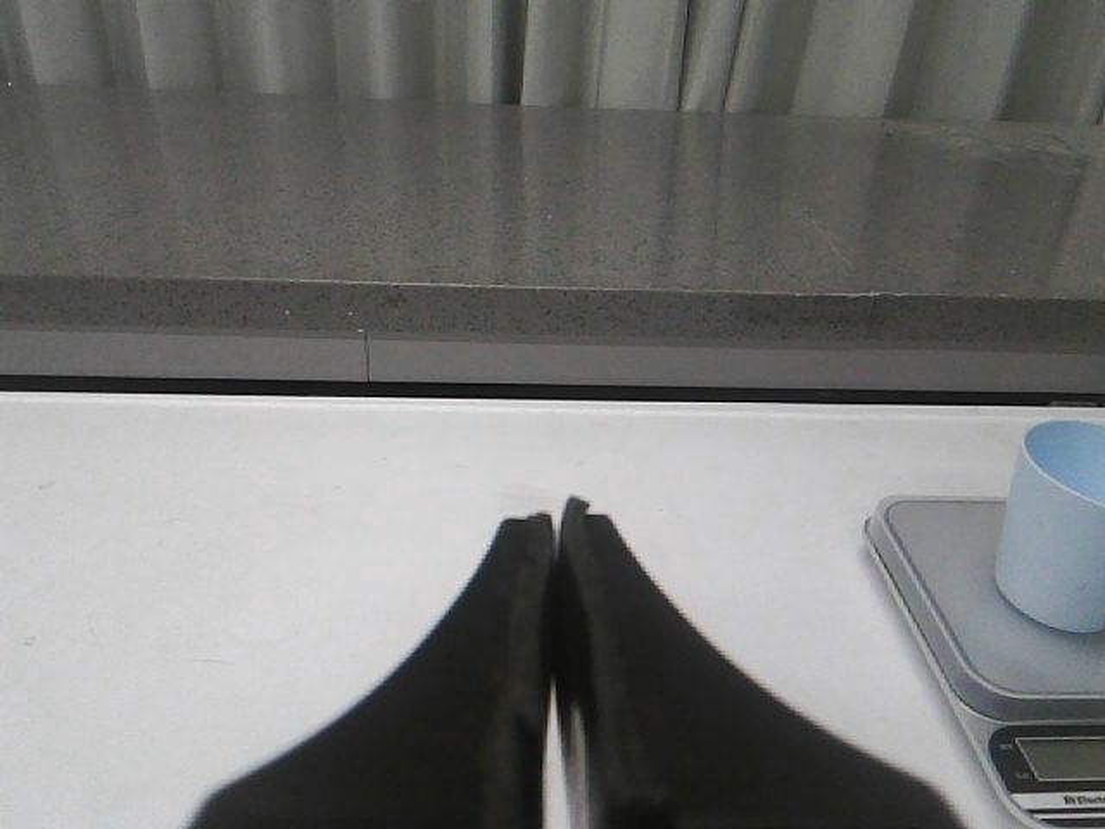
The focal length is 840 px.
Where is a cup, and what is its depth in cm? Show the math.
Location: (1048, 570)
Opposite edges: (1050, 422), (1050, 626)
Span in the image = 626 - 422 = 204 px
True span: about 9.9 cm
Distance = focal length * true span / span in the image = 840 * 9.9 / 204 = 40.8 cm
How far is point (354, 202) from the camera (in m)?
0.757
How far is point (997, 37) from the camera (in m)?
1.117
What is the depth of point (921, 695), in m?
0.426
